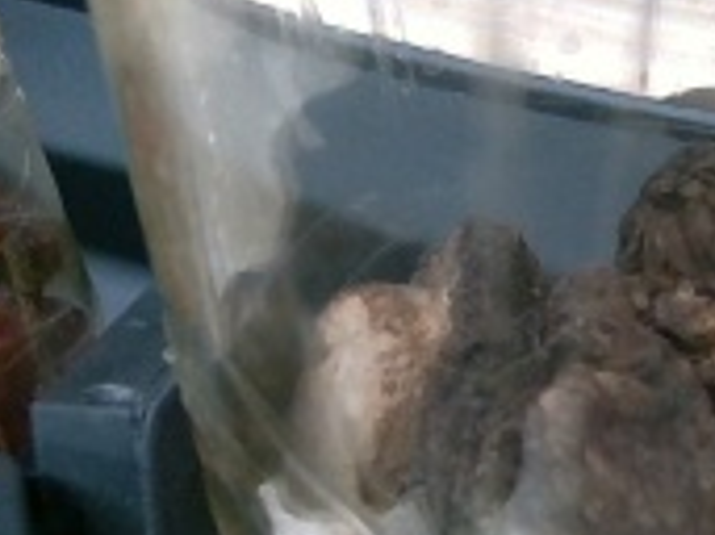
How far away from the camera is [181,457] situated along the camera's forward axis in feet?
0.255

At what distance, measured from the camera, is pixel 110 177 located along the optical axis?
0.246 meters

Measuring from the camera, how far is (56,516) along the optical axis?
7.4 cm

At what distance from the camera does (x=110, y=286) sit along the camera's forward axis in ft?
0.731
